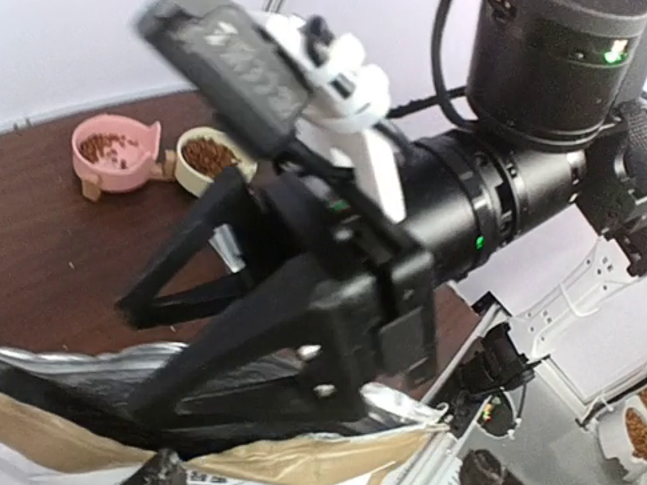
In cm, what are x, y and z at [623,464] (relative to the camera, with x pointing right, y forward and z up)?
(55.6, 63.3, -40.9)

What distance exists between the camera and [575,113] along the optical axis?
0.435 feet

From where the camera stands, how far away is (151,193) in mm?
625

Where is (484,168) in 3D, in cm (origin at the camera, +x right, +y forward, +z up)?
(6.2, 16.3, 2.8)

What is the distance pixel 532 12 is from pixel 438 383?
0.593 metres

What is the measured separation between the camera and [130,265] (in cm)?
53.3

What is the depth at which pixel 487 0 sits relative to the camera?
0.431ft

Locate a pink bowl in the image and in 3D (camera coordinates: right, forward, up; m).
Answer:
(115, 151), at (-0.310, 0.613, 0.137)

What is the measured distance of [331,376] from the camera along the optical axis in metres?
0.141

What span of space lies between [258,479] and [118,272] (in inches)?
16.96

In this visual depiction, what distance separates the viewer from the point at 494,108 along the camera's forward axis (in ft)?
0.494

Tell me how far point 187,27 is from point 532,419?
758 millimetres

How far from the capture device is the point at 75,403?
152 mm

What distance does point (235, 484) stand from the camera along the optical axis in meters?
0.187

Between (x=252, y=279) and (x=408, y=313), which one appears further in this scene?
(x=252, y=279)

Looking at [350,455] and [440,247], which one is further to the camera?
[350,455]

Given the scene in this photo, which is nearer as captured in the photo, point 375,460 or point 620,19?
point 620,19

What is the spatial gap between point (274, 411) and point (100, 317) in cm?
40.7
